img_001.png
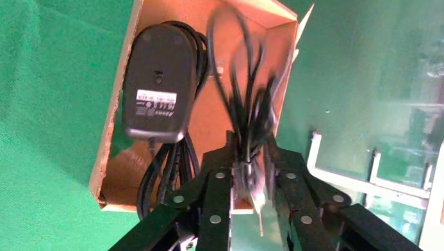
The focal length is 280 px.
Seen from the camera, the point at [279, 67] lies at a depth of 36.1 cm.
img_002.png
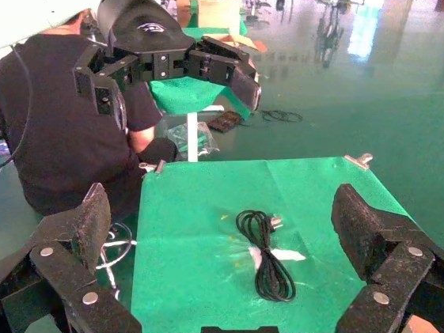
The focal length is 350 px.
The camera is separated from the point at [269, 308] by 58.6 cm.
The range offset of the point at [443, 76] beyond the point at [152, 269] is 283.3 cm.
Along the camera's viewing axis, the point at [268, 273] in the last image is 64.2 cm out.
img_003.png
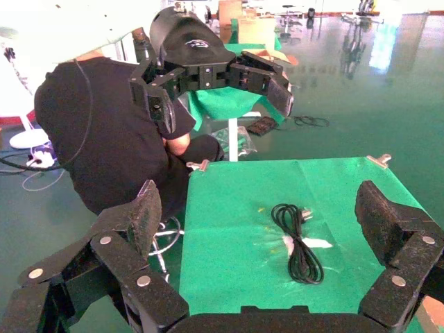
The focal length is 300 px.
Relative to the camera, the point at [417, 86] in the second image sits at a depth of 329.0 cm.
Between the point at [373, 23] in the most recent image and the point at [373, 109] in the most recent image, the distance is 388.7 cm.
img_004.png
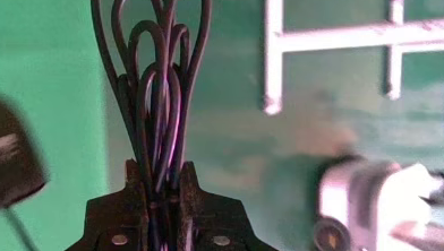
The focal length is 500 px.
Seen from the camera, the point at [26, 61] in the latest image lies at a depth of 42.0 cm.
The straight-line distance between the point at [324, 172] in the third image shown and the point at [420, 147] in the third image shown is 185.8 cm.
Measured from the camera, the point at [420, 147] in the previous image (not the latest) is 226.8 cm away.
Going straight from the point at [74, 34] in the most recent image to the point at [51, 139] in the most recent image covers 10.1 cm.
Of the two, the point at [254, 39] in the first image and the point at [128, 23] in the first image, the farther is the point at [254, 39] in the first image.
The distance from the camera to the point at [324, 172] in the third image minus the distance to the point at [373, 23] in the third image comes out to -479.2 cm.
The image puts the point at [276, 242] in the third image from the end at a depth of 71.4 cm.
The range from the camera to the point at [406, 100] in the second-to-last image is 297.4 cm.
